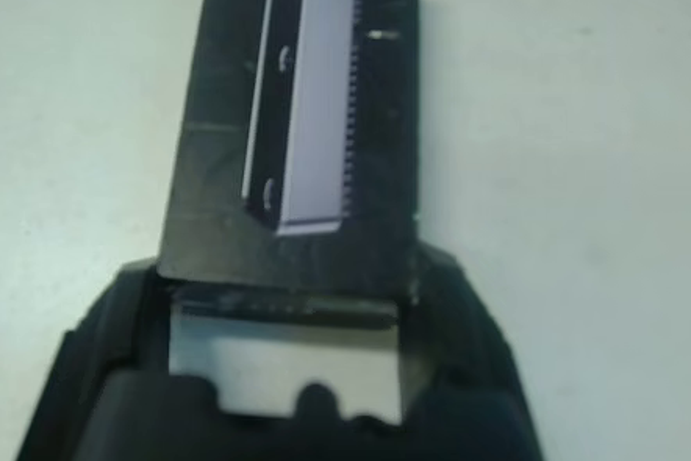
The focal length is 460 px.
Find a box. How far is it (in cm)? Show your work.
Position in the image: (294, 189)
Endpoints: (184, 109), (416, 111)
Size in the image = √((416 - 184)² + (111 - 109)²) = 232 px
Actual size ≈ 5.3 cm
Depth = focal length × actual size / size in the image = 460 × 5.3 / 232 = 10.5 cm
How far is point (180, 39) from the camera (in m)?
0.15
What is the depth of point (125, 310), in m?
0.09
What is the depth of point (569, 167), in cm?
12.6
